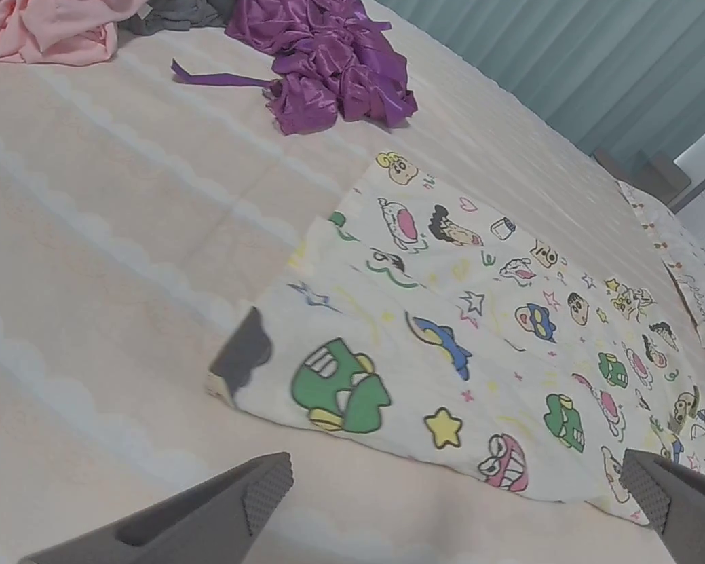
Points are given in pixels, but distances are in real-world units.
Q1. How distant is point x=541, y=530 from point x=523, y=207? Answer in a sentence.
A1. They're about 41.3cm apart.

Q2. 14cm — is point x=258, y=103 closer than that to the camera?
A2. No

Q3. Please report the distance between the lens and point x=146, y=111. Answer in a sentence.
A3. Its depth is about 25.7cm.

